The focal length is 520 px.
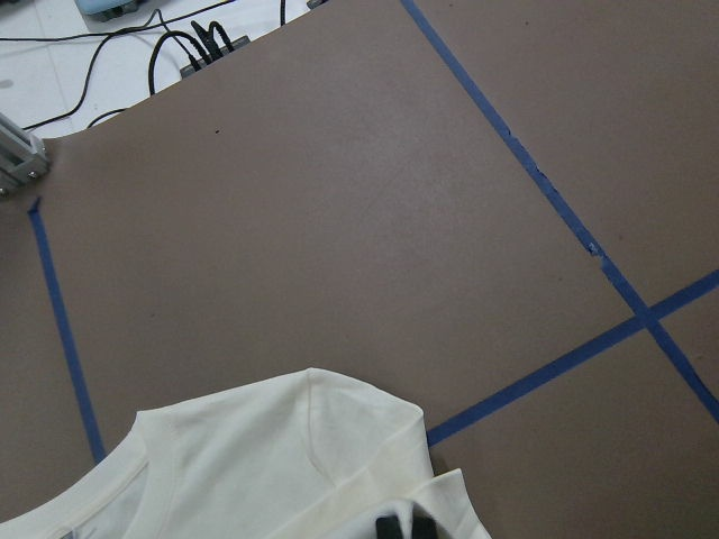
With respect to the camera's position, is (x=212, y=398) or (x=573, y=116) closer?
(x=212, y=398)

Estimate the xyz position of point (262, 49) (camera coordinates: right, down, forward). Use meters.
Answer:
(-0.095, -0.210, 0.501)

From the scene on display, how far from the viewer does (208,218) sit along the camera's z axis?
44.7 cm

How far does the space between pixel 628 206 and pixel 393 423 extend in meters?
0.235

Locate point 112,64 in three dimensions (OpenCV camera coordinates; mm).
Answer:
(-324, -266, 678)

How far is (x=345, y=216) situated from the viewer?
1.390 feet

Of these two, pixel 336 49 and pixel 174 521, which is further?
pixel 336 49

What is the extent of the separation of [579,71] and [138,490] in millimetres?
474

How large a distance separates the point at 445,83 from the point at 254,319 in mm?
258

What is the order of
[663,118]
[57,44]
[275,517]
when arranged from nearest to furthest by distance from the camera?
[275,517] < [663,118] < [57,44]

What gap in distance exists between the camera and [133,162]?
0.482 meters

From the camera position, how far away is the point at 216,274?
42.6cm

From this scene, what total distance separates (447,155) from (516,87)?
0.085 metres

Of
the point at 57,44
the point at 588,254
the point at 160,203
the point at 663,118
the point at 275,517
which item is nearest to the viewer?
the point at 275,517

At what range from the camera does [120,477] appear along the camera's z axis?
1.245 feet

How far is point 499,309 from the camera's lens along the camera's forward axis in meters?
0.375

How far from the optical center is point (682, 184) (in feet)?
1.256

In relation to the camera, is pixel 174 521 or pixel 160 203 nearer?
pixel 174 521

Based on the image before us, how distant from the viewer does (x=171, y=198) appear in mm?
460

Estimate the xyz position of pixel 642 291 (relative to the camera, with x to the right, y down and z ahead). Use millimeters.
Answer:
(196, 16, 362)

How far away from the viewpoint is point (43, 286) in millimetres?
452

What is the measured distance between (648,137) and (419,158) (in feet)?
0.579
